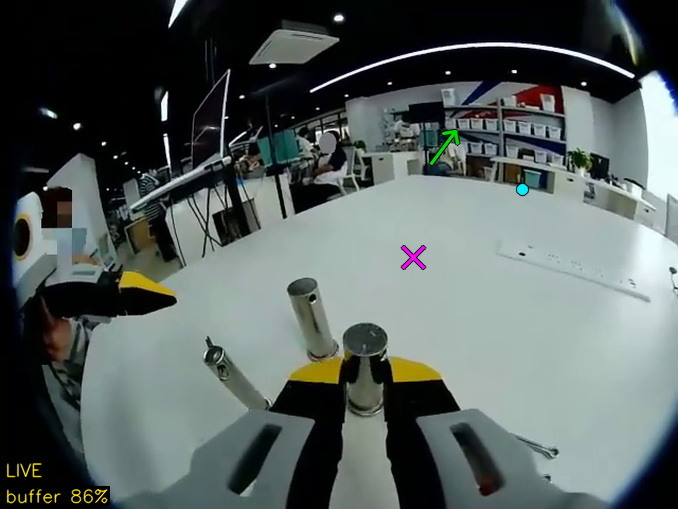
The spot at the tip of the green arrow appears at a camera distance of 13 feet.
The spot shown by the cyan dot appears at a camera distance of 2 feet.
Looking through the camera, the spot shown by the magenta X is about 1 foot away.
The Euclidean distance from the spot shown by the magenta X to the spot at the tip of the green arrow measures 17 feet.
